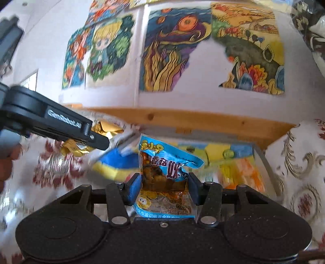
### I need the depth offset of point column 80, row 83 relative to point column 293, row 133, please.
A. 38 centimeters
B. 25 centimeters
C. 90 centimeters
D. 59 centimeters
A

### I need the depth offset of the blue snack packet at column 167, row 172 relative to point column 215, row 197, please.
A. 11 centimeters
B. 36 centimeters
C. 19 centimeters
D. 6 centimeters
D

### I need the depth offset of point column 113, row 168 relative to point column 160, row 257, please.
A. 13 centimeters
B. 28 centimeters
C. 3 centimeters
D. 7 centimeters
B

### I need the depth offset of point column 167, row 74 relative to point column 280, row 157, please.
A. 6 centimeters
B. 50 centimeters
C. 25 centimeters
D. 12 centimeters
C

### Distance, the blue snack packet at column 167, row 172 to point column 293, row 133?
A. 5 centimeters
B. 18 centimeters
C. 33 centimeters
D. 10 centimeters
C

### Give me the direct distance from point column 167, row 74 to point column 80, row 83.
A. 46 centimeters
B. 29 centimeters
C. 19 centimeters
A

